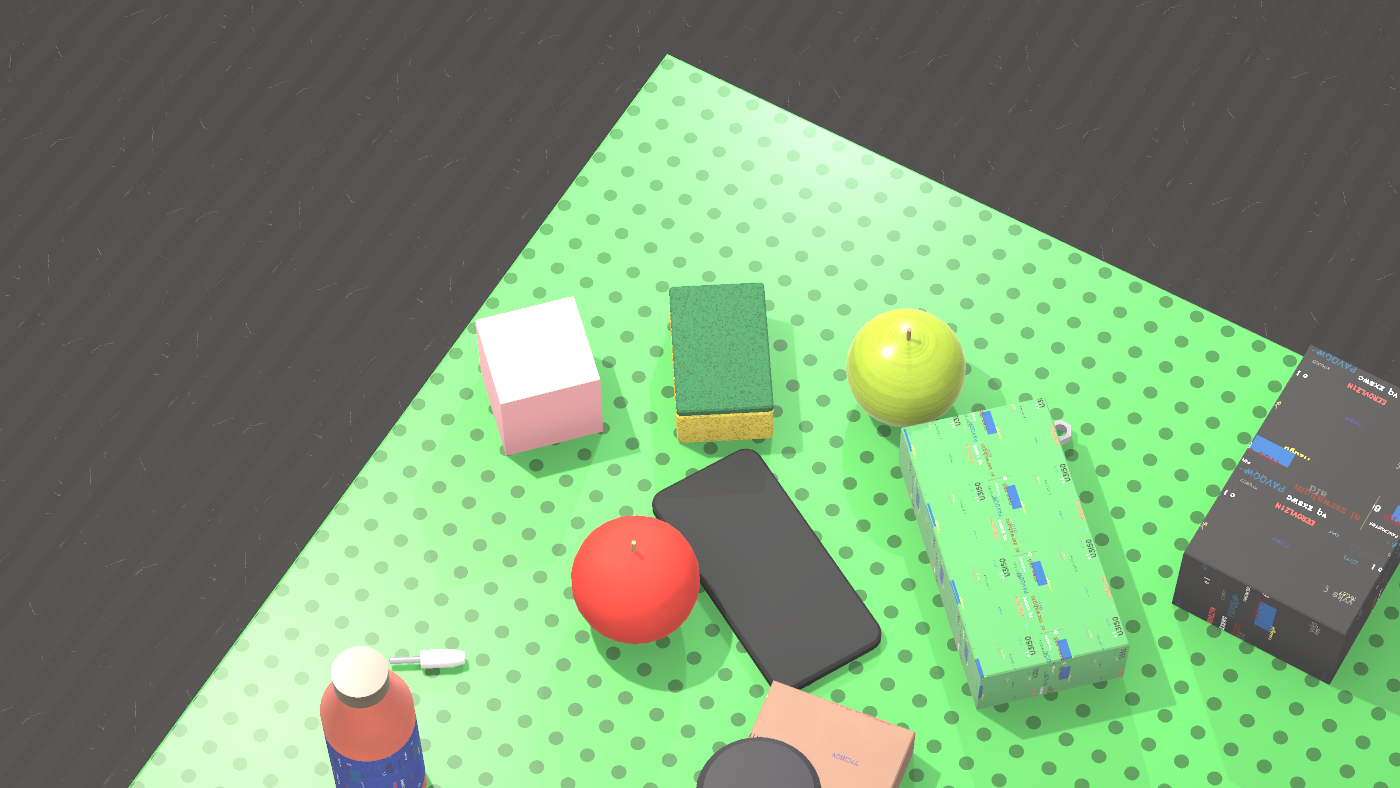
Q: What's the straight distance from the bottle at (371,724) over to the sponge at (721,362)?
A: 0.34 m.
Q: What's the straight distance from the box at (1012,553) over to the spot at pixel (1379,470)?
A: 0.21 m.
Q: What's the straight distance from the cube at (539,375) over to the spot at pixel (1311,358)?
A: 0.45 m.
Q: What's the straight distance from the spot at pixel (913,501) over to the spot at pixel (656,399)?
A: 0.17 m.
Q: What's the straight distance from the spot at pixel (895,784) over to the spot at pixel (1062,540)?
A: 0.17 m.
